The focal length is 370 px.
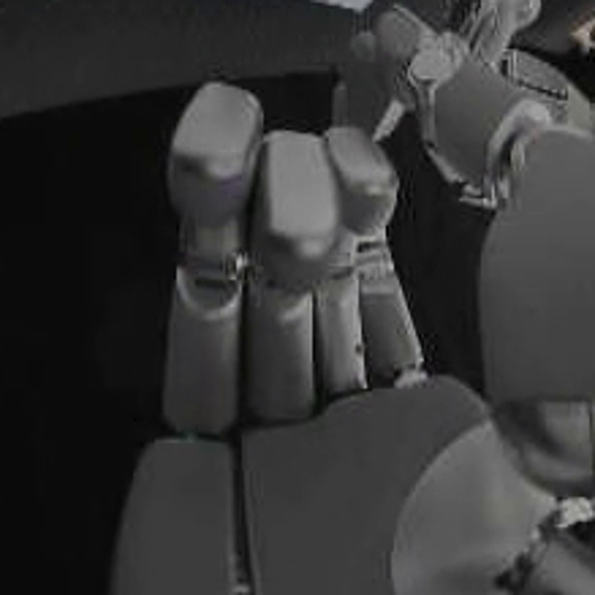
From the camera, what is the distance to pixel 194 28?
9.35 inches

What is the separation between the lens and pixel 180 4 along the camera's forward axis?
20.5 cm

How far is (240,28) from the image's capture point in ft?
0.863

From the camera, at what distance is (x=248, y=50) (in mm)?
304
